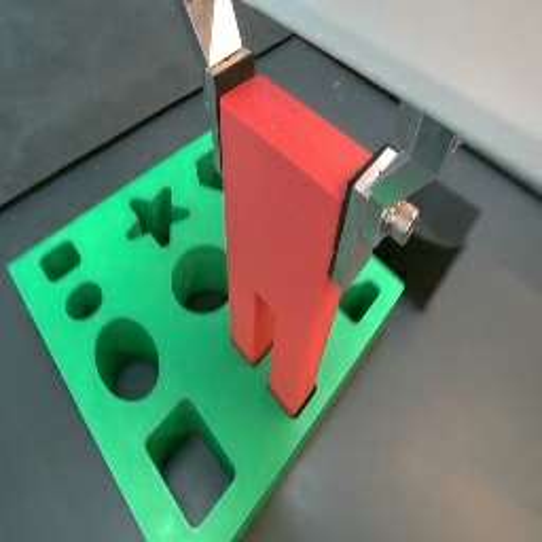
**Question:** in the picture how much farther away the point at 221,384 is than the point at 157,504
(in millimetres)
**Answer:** by 36 mm

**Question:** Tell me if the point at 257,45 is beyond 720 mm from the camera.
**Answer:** No.

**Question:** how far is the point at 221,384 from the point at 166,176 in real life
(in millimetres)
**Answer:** About 165 mm.

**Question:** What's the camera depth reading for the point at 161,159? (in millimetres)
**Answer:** Maybe 411 mm.

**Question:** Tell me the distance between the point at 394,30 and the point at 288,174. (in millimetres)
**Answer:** Just about 56 mm.

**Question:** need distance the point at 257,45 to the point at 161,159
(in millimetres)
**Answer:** My estimate is 241 mm.

